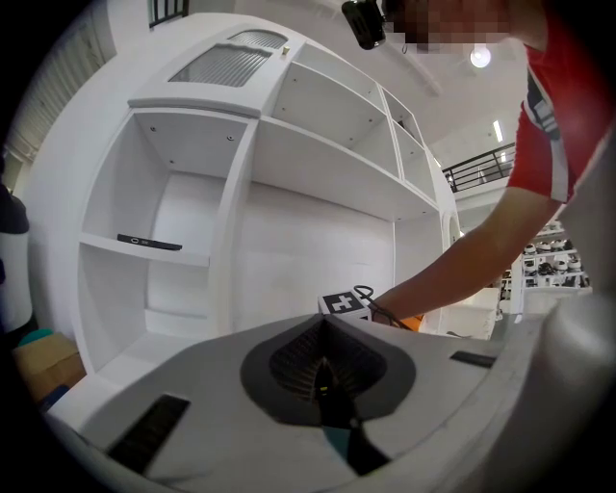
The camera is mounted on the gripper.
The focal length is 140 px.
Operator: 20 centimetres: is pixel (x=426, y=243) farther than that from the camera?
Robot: Yes
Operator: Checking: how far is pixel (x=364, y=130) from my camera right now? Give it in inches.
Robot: It's roughly 18.6 inches from the lens.
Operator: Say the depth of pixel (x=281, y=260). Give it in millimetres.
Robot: The camera is 426 millimetres from pixel (x=281, y=260).
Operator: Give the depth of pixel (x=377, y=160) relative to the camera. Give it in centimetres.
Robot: 43.1 centimetres from the camera.
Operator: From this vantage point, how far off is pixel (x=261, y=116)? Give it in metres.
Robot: I'd say 0.191 metres.
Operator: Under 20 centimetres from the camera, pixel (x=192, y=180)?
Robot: No
